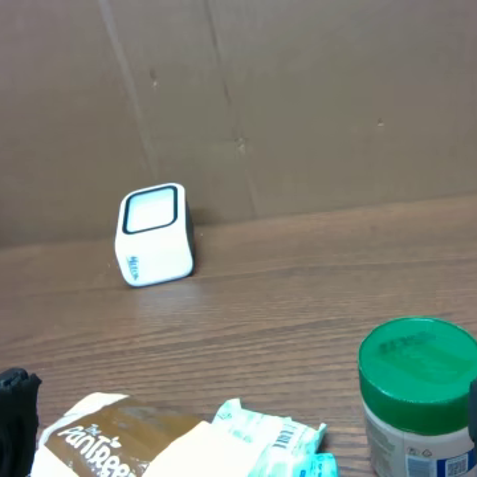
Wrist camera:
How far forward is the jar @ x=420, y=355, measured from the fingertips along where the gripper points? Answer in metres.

0.112 m

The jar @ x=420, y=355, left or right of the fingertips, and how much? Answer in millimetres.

84 mm right

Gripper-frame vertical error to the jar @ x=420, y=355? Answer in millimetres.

82 mm down

